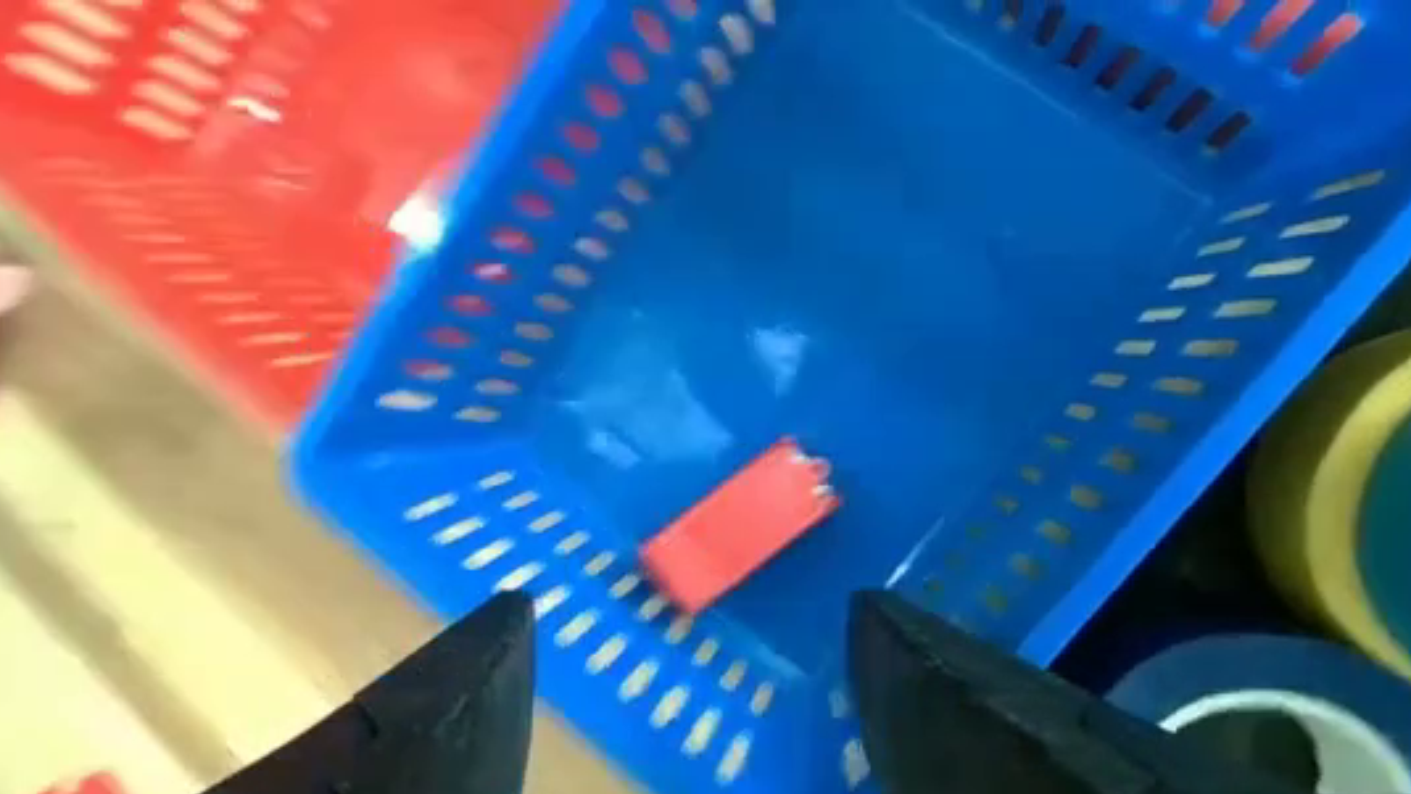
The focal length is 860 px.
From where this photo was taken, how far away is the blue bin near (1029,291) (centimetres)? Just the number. 16.1
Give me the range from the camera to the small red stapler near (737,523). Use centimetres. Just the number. 15.8
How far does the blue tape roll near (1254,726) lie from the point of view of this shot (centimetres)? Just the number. 14.3
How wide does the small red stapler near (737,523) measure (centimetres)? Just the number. 1.6
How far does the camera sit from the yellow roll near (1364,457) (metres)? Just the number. 0.129
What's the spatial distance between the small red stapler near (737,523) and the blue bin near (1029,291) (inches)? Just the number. 2.8
